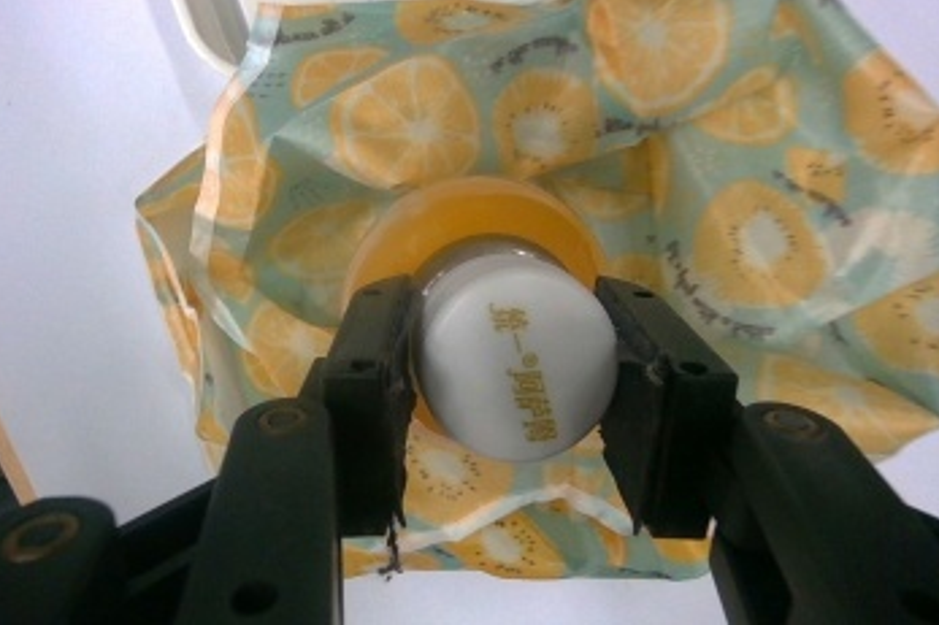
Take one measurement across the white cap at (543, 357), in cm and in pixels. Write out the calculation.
Real size ≈ 3.0 cm
Opposite edges: (418, 357), (615, 357)
Apparent size = 615 − 418 = 197 px
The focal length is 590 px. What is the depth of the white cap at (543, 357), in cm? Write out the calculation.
Depth = focal length × real size ÷ apparent size = 590 × 3.0 ÷ 197 = 9.0 cm
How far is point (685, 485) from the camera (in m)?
0.079
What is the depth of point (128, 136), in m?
0.246
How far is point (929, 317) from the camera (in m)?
0.194
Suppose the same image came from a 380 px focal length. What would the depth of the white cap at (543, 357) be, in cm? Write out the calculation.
Depth = focal length × real size ÷ apparent size = 380 × 3.0 ÷ 197 = 5.8 cm
